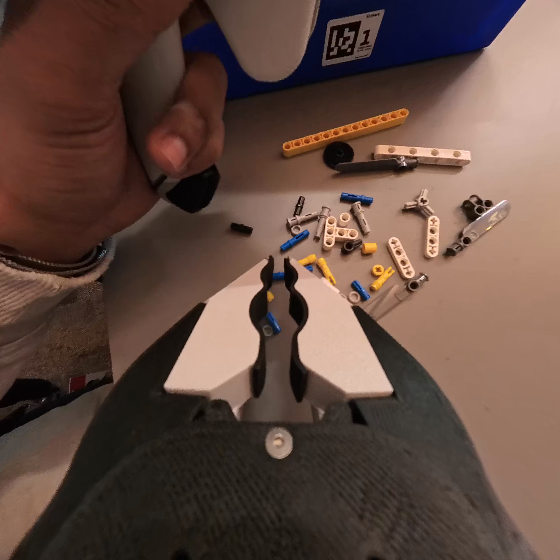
### From where the camera sits, does the grey tabletop located at (454, 348) lie nearer than pixel (347, 322)?
(1) Yes
(2) No
2

### Is pixel (342, 134) or pixel (102, 88) the nearer one?
(1) pixel (342, 134)
(2) pixel (102, 88)
2

### What is the Euclidean distance between the grey tabletop located at (454, 348) and pixel (352, 175)?
(1) 6 inches
(2) 3 inches
1

### Compare the depth of pixel (37, 85) and pixel (20, 266); which is closer to the camera?
(1) pixel (37, 85)
(2) pixel (20, 266)
1

### need distance pixel (347, 322) to pixel (102, 88)
(1) 1 inch
(2) 9 inches
(3) 2 inches
(4) 4 inches
4

### what is distance between pixel (205, 298) and pixel (20, 266)
(1) 15 inches
(2) 7 inches
(3) 2 inches
(4) 4 inches
4

### At what distance from the camera does pixel (205, 298) appear?
(1) 7 inches
(2) 10 inches
(3) 16 inches
1

### For this image, determine the depth of pixel (352, 175).
(1) 13 inches
(2) 7 inches
(3) 4 inches
2

